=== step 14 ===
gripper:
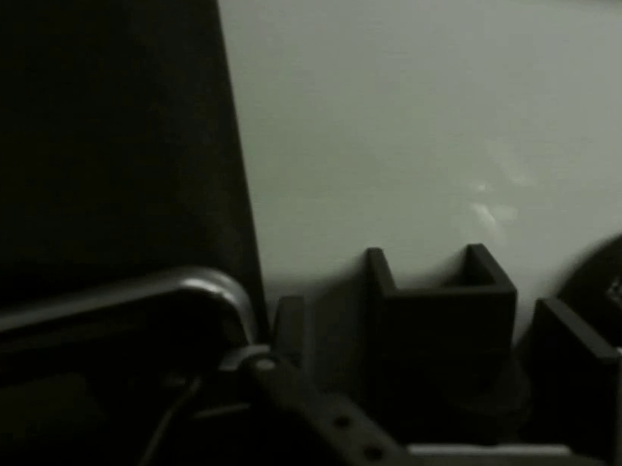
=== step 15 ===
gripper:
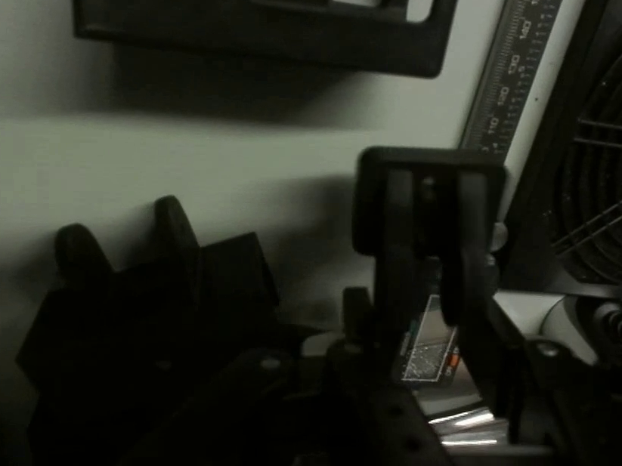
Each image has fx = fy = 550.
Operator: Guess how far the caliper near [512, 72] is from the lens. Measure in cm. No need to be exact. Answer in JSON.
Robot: {"estimate_cm": 17}
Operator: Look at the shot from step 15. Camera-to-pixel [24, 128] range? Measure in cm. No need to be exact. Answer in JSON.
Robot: {"estimate_cm": 16}
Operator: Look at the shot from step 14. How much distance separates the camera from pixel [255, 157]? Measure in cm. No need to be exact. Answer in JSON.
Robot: {"estimate_cm": 15}
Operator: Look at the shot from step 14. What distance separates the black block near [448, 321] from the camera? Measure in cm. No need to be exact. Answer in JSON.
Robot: {"estimate_cm": 14}
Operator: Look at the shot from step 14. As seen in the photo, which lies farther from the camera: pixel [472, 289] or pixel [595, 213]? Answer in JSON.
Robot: {"estimate": "pixel [595, 213]"}
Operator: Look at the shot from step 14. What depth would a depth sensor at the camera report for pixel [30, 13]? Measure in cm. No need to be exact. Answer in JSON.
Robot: {"estimate_cm": 11}
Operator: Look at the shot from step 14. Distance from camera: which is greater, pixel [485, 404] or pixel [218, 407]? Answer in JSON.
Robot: {"estimate": "pixel [485, 404]"}
